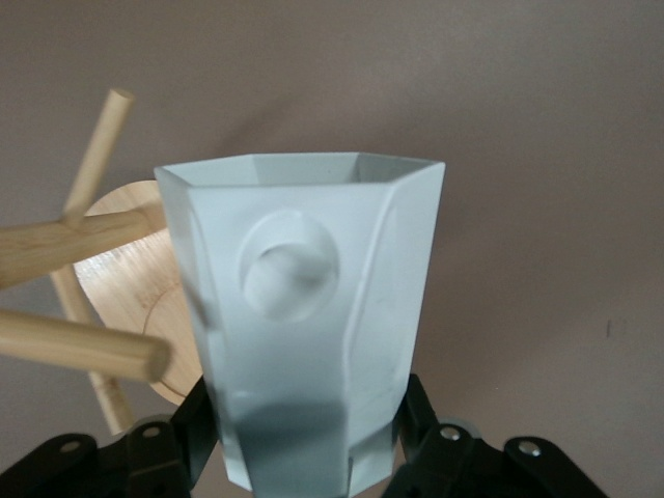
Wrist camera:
[request] Report the point-to-point distance between pixel (99, 468) and pixel (3, 264). Answer in centimeters. Just the number.
[reply] 9.8
[request] Measure how far pixel (87, 92) and pixel (217, 117) are from each other. Answer in centimeters. Just the number.
[reply] 10.2
[request] Give the pixel coordinates of any rack pegs. If something is missing from the image, reply "NOT_FOUND".
[reply] (78, 348)
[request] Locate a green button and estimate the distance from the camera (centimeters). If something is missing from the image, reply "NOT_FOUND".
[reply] NOT_FOUND
